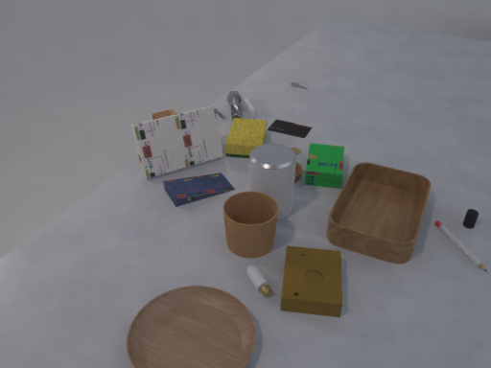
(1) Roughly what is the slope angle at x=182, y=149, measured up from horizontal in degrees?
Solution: 67
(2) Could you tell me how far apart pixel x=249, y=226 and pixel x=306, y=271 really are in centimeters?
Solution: 10
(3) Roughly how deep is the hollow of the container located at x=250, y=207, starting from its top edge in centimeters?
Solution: 6
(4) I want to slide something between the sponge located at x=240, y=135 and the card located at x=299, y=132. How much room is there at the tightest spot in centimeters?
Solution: 1
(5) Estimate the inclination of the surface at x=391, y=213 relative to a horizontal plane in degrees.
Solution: 0
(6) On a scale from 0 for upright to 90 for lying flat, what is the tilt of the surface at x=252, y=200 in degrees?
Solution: 4
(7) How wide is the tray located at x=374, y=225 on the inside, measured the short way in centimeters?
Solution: 13
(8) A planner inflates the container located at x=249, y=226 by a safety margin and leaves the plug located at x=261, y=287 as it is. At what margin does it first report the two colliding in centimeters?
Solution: 3
